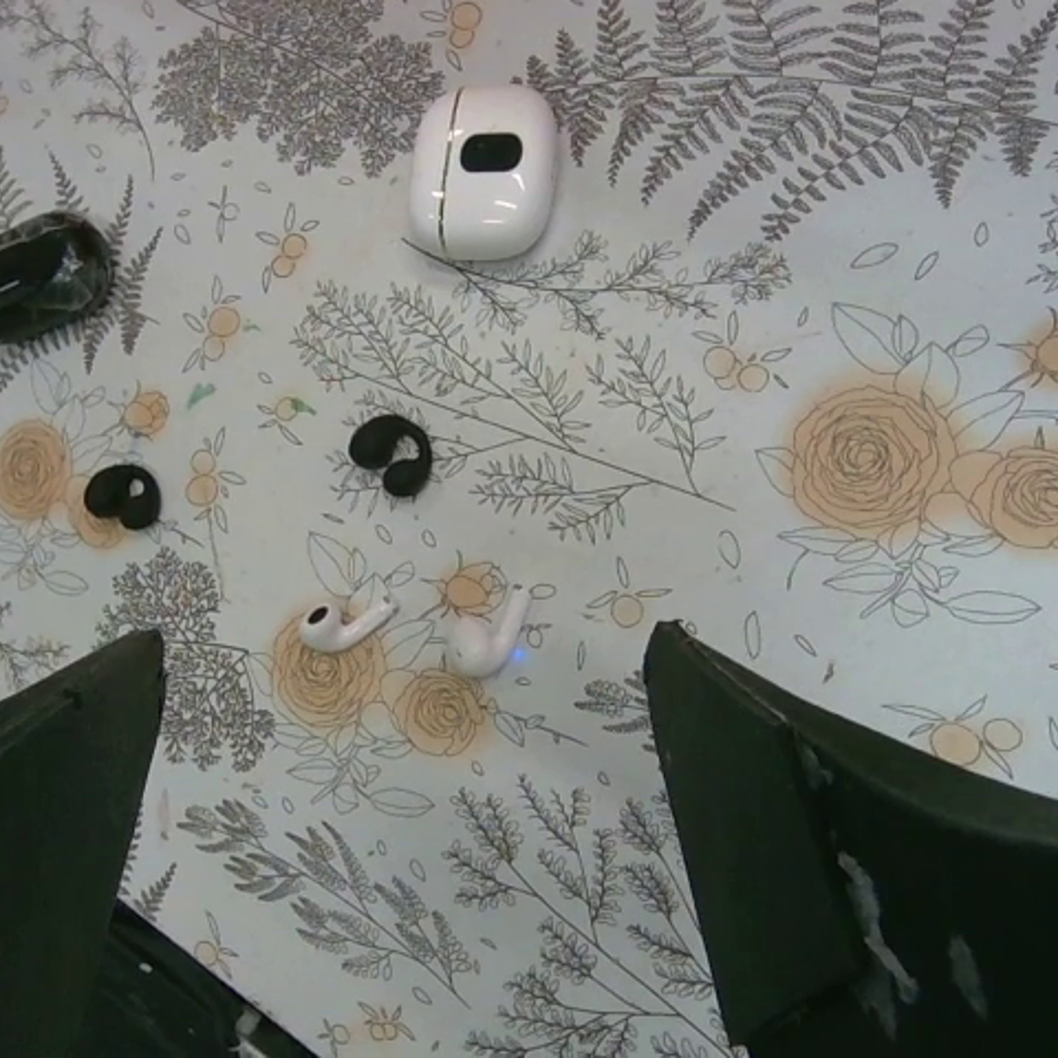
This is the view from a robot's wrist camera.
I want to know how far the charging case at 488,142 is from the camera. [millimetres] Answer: 257
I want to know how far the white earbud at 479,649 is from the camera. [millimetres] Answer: 255
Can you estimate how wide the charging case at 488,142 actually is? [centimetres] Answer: 4.3
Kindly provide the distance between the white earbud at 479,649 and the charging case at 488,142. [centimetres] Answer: 15.0
